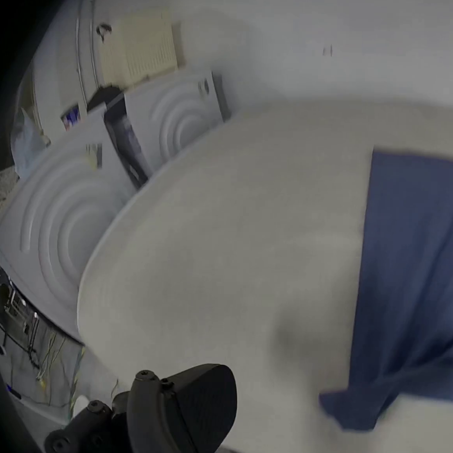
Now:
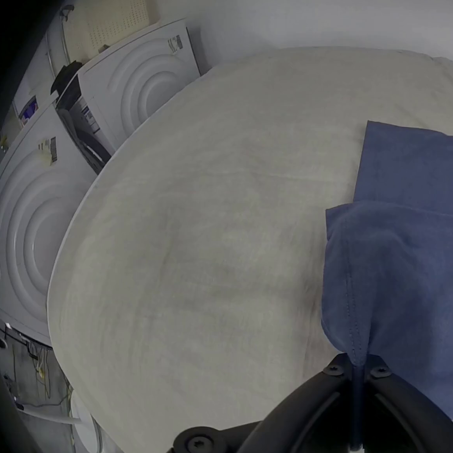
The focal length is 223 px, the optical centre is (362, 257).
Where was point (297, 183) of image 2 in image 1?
[336, 182]
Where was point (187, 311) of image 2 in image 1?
[268, 248]
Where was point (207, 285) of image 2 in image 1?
[284, 233]
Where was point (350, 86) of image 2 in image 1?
[357, 128]
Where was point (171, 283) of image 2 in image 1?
[252, 235]
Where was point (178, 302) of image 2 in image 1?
[260, 244]
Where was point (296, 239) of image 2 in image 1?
[342, 207]
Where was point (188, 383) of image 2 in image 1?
[266, 289]
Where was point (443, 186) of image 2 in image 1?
[425, 180]
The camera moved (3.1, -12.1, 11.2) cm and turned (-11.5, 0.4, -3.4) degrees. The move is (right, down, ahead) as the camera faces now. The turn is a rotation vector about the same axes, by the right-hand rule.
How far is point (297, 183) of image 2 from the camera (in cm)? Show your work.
Match in image 1: (336, 182)
Lens distortion: too large to triangulate
Depth by eye ≈ 21.4 cm
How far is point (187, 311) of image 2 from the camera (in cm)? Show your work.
Match in image 1: (268, 248)
Lens distortion: too large to triangulate
Depth by eye ≈ 15.2 cm
